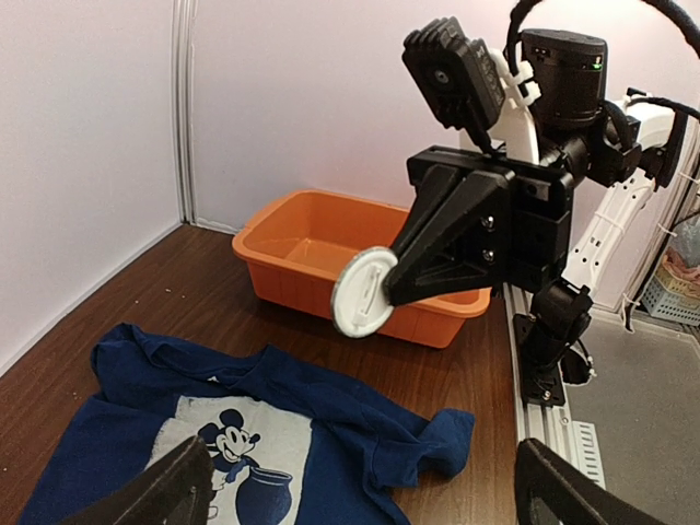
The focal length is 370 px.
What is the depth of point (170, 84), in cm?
63.5
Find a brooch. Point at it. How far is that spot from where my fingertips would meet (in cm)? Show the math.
Where the fingertips would meet: at (363, 464), depth ≈ 9.3 cm
Brooch: at (363, 291), depth ≈ 16.1 cm
Forward = object depth - fingertip depth = 16.1 - 9.3 = 6.8 cm
Right of the fingertips ≈ 0.1 cm
Down from the fingertips ≈ -4.5 cm
Straight-line distance = √(forward² + right² + down²) = √(6.8² + 0.1² + (-4.5)²) = 8.2 cm
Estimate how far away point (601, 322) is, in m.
0.637
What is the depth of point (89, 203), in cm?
52.0
